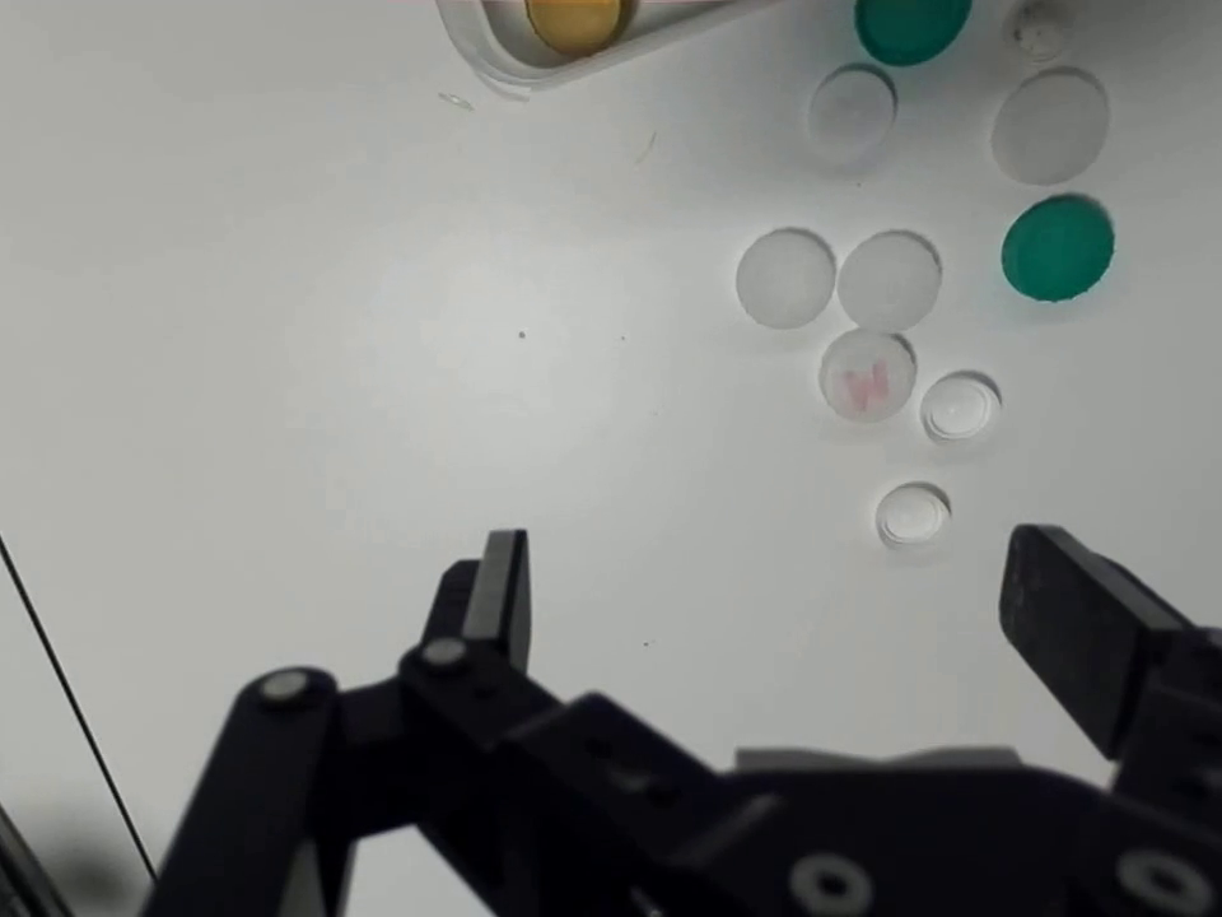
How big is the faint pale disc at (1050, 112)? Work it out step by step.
Real size ≈ 4.1 cm
Endpoints: (1050, 70), (1050, 184)
Size in the image = 184 − 70 = 114 px
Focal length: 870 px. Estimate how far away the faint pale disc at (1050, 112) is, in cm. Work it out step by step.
Depth = focal length × real size ÷ size in the image = 870 × 4.1 ÷ 114 = 31.3 cm
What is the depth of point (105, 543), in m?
0.452
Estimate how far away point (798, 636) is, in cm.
43.4
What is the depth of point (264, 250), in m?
0.382
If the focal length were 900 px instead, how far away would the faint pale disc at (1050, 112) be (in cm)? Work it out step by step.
Depth = focal length × real size ÷ size in the image = 900 × 4.1 ÷ 114 = 32.4 cm
